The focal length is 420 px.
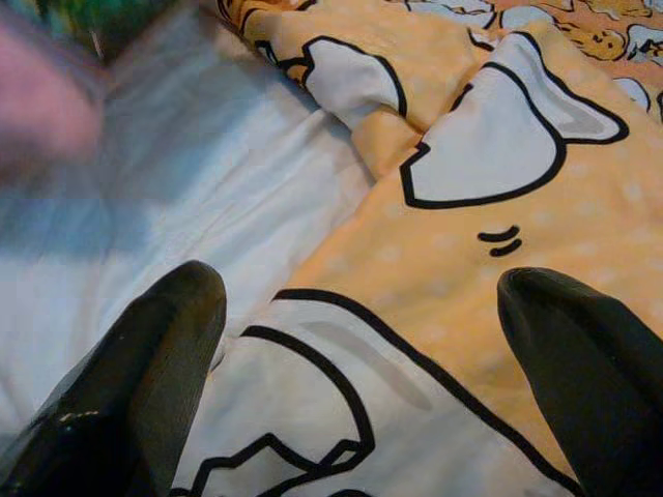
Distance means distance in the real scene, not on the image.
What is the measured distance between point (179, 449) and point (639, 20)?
0.90 m

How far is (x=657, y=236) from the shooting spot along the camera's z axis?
22.4 centimetres

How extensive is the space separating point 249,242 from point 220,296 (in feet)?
0.50

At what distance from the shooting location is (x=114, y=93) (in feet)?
1.01

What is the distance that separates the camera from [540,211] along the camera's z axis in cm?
23.5

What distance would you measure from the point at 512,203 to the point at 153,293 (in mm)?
211

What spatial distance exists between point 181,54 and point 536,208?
0.32 m

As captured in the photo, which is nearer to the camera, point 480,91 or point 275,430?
point 275,430

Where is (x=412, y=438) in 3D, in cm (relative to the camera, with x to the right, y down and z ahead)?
(3.9, 9.1, 19.9)

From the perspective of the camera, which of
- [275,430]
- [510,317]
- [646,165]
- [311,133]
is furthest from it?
[311,133]

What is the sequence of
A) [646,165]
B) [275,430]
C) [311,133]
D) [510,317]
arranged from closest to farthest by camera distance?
[510,317], [275,430], [646,165], [311,133]

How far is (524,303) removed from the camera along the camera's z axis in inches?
3.64

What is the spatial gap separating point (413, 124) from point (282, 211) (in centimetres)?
10.7

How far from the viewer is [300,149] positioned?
0.31m

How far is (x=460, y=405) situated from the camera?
20.0cm

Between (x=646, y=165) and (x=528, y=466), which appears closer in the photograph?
(x=528, y=466)

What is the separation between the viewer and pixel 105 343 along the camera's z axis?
67 millimetres

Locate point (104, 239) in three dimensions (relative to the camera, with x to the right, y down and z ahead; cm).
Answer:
(-12.9, -0.5, 24.0)

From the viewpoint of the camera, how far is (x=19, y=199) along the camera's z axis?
0.25 meters

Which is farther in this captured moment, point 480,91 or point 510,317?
point 480,91

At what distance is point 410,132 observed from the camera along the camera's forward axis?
0.918ft

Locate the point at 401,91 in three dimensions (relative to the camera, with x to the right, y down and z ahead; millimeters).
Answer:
(49, -107, 286)

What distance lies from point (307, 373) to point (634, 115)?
0.27 meters
